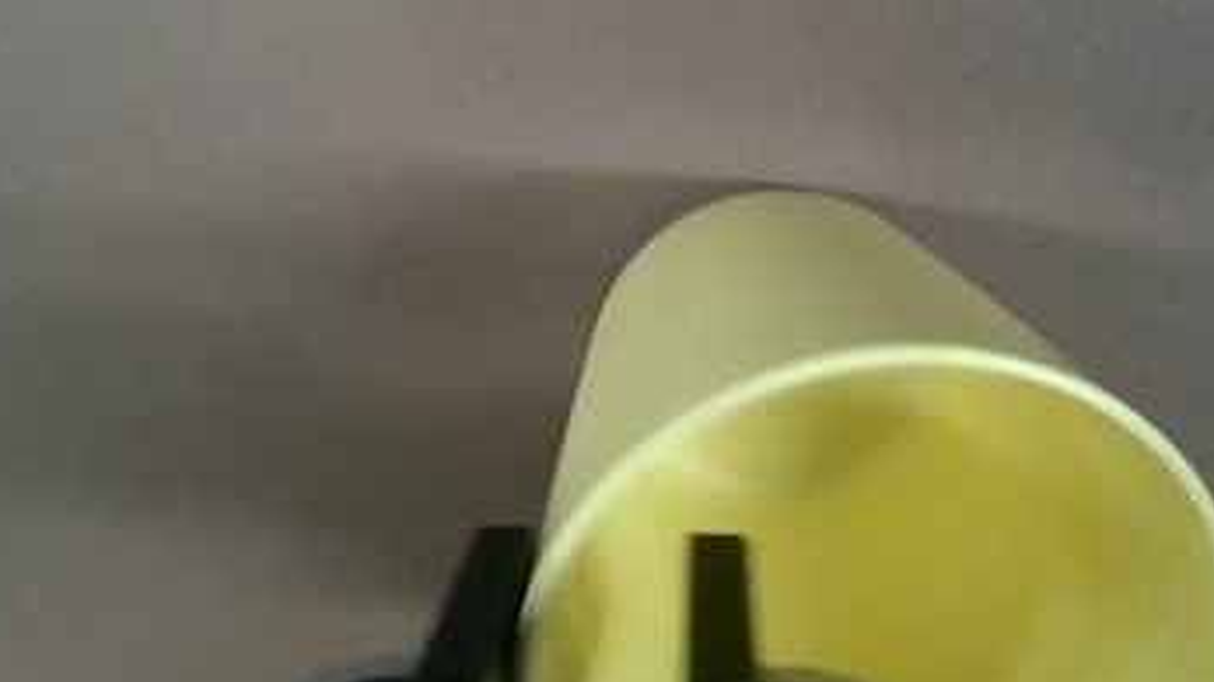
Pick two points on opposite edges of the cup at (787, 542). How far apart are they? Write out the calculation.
Real span ≈ 6.6 cm
Opposite edges: (527, 607), (1168, 447)
Span in the image = √((1168 − 527)² + (607 − 447)²) = 661 px
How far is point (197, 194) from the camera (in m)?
0.202
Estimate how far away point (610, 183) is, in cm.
20.7
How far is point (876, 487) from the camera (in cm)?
20.7
